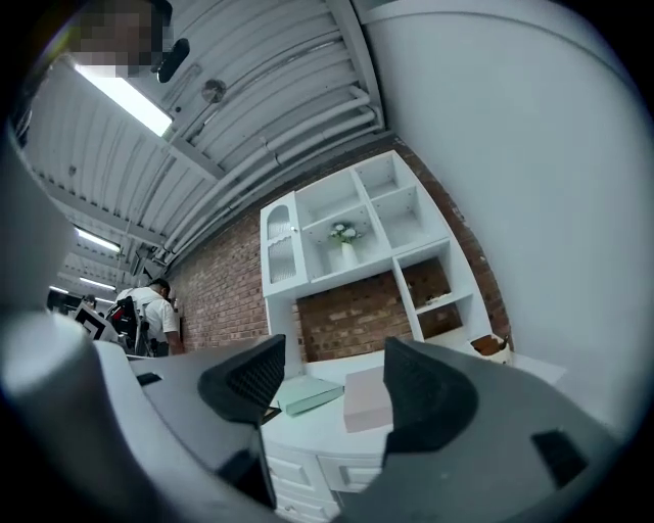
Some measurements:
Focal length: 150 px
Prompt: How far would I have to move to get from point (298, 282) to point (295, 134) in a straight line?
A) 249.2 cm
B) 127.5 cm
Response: B) 127.5 cm

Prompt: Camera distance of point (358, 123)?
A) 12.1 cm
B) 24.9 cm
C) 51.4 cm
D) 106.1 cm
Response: D) 106.1 cm

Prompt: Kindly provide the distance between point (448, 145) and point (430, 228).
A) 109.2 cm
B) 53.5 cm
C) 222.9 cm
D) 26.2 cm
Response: B) 53.5 cm

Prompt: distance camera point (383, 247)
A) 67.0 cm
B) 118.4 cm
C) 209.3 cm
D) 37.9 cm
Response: A) 67.0 cm

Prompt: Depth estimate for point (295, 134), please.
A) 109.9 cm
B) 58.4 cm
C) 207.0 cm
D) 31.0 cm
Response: A) 109.9 cm

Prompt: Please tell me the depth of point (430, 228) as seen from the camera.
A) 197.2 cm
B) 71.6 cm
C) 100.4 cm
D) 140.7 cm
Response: B) 71.6 cm

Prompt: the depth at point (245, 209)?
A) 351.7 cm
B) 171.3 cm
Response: B) 171.3 cm

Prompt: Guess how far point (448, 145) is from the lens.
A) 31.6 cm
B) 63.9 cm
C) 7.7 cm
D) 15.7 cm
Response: B) 63.9 cm

